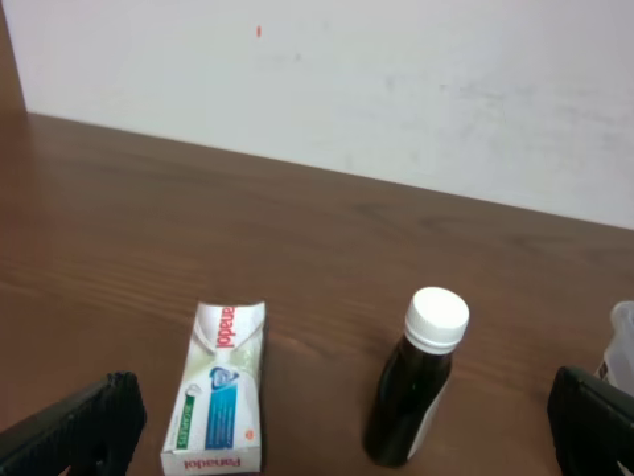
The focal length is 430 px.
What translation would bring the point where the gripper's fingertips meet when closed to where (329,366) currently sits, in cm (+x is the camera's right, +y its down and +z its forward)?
(0.6, 6.2, 22.5)

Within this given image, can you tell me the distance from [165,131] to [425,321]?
584 millimetres

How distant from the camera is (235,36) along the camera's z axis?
584 millimetres

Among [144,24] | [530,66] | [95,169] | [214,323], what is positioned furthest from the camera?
[144,24]

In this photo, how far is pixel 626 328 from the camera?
23.9 centimetres

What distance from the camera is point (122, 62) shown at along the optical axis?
637mm

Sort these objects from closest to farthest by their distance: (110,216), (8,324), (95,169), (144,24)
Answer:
(8,324)
(110,216)
(95,169)
(144,24)

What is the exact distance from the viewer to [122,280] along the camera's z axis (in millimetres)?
378

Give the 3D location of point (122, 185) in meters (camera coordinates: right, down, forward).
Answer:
(-0.235, -0.063, 0.528)

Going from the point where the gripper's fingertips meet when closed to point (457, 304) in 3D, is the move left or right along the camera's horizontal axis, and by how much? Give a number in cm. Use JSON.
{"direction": "right", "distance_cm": 6.9}

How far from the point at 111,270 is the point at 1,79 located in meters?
0.47

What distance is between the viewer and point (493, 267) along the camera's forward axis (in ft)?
1.53

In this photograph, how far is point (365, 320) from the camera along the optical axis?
0.37 m

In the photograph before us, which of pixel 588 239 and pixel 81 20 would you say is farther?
pixel 81 20

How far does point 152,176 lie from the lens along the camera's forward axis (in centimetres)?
55.9

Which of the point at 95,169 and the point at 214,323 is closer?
the point at 214,323

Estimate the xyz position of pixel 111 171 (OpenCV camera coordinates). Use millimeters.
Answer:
(-261, -85, 556)

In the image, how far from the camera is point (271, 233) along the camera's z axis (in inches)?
18.58

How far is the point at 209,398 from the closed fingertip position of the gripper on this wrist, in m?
0.17

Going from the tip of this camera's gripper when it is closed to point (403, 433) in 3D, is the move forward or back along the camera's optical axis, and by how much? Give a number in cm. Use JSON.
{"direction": "forward", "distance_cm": 14.6}

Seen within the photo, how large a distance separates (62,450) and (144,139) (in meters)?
0.66

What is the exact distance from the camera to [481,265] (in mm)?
469

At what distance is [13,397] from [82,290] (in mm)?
106

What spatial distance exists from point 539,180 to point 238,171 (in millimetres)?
419

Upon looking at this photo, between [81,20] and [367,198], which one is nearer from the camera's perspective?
[367,198]

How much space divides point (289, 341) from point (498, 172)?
41.0 centimetres

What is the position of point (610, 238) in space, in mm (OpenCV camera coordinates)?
(401, 1, 563)
